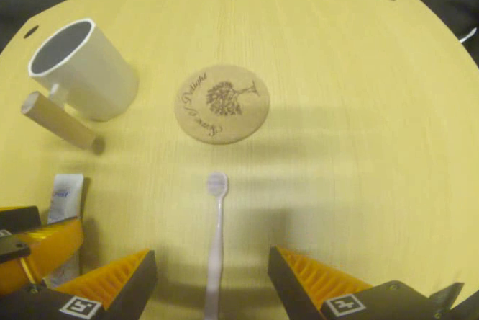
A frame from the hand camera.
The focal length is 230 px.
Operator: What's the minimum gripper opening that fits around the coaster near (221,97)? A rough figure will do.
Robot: 4 in.
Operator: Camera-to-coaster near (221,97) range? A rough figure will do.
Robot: 8 in.
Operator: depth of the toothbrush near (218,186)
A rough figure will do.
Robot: 7 in.
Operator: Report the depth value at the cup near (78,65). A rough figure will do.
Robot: 6 in.
